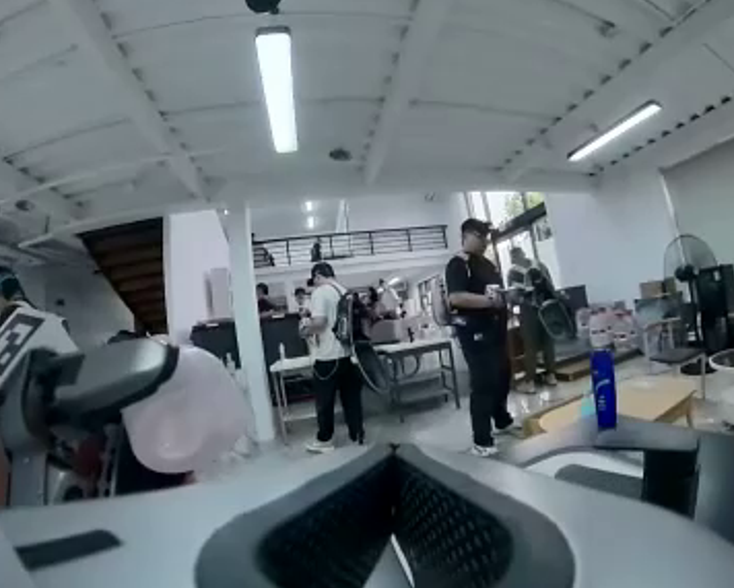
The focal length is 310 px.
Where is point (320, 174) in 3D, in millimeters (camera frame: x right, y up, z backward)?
(-549, 1378, -3477)

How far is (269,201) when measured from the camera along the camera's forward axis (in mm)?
3398

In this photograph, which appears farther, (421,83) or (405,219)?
(405,219)

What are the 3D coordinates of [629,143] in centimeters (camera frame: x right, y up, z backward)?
(336.8, 200.3, -299.8)

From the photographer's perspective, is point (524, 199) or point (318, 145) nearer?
point (318, 145)

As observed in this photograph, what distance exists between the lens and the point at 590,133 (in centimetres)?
276.8

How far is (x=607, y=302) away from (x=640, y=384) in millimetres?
3483

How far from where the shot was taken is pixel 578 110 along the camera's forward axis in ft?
7.77

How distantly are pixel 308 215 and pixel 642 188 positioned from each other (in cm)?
490.7

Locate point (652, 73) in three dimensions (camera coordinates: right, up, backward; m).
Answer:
(2.183, 1.770, -1.538)

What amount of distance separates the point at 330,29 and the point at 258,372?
119.72 inches

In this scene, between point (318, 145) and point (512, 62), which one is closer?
point (512, 62)

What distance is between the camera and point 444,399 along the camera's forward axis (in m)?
3.33

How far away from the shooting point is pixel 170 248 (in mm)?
3414

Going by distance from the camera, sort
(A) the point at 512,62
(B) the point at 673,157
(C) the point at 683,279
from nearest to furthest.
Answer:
(A) the point at 512,62
(C) the point at 683,279
(B) the point at 673,157

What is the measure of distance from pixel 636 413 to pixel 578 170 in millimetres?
4168

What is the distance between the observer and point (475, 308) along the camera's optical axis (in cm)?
196.1

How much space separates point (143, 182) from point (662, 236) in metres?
6.42

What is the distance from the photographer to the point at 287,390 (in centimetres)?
340.0

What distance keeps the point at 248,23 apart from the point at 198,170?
73.97 inches

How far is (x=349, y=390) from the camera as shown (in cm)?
255.9

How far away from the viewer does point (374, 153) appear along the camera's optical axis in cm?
296.7

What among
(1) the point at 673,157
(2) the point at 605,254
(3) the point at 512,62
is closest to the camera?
(3) the point at 512,62
